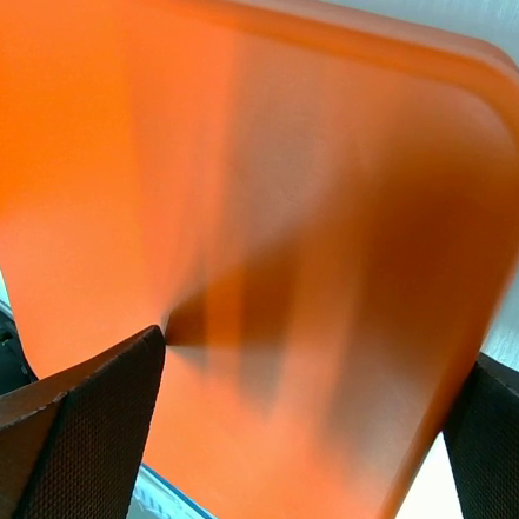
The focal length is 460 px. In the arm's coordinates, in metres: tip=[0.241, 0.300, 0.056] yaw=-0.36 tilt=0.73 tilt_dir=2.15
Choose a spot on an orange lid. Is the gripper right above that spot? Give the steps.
Orange lid: pixel (305, 185)
Spot straight below the gripper: (294, 337)
Offset right in the image ≈ 0.021 m
Offset up in the image ≈ 0.059 m
Image right, in the arm's axes = (cos(yaw), sin(yaw)) = (cos(-0.36), sin(-0.36)) = (0.936, -0.352)
Image up, in the arm's axes = (-sin(yaw), cos(yaw)) = (0.352, 0.936)
Move = offset right × image right + offset up × image up = 0.021 × (0.936, -0.352) + 0.059 × (0.352, 0.936) = (0.040, 0.048) m
Target = tip + move = (0.241, 0.300) + (0.040, 0.048) = (0.281, 0.348) m
Length of the move = √(0.040² + 0.048²) = 0.062 m
Lined up (within 0.02 m)? 0.062 ≥ 0.02, so no
